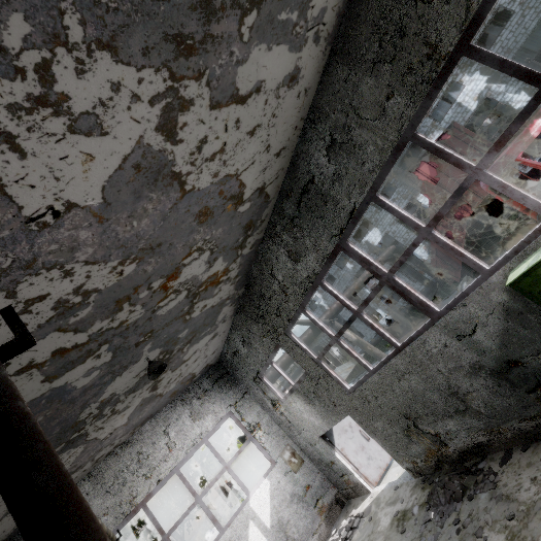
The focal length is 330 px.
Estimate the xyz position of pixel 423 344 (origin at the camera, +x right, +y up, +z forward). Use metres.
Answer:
(3.17, -1.53, 7.23)

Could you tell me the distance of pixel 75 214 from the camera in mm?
3764

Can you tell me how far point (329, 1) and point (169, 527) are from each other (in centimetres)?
1966

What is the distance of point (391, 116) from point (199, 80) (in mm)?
3277

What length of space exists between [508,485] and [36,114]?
8.99 meters

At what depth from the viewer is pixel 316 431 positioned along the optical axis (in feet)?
38.5

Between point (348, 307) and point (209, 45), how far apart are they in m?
6.24

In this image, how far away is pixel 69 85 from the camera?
277cm

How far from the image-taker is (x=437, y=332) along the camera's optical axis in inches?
270

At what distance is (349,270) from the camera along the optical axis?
125 feet

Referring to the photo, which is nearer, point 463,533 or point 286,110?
point 286,110

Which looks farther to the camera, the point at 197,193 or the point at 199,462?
the point at 199,462

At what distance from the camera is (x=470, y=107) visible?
23.9 meters

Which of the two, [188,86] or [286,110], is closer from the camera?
[188,86]

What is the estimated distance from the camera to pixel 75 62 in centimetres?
269

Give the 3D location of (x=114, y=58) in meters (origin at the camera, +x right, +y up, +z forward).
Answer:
(-1.47, 2.01, 2.91)

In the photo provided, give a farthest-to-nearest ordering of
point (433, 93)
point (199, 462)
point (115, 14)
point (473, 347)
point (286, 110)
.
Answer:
point (199, 462)
point (473, 347)
point (286, 110)
point (433, 93)
point (115, 14)

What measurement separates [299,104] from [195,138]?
2447 millimetres

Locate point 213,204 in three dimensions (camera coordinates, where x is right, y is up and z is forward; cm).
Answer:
(-105, 122, 591)

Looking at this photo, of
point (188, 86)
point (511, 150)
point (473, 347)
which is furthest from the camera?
point (511, 150)

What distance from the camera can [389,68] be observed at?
5083 millimetres

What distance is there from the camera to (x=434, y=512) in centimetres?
765

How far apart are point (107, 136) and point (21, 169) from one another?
0.90 m
